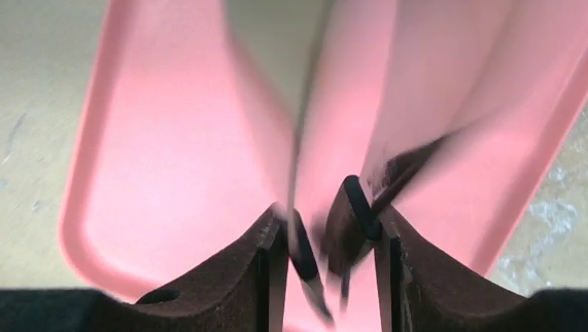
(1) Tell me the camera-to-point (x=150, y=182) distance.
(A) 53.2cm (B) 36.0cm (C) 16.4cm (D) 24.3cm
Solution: D
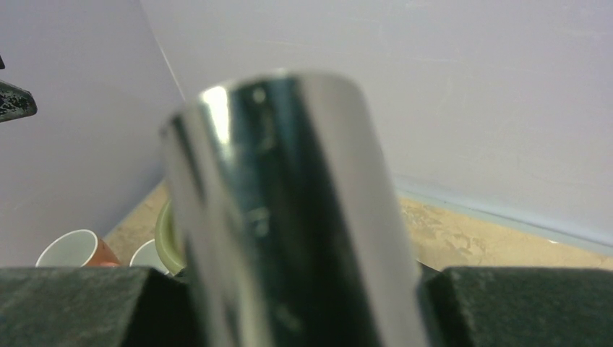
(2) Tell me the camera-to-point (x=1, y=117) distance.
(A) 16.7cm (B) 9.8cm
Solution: A
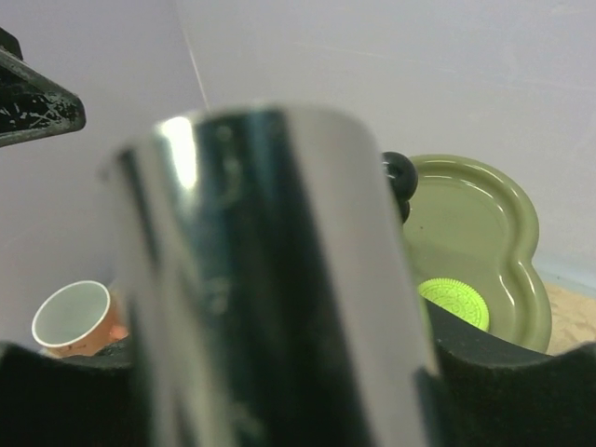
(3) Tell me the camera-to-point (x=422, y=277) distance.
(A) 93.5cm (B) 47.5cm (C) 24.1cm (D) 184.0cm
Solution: C
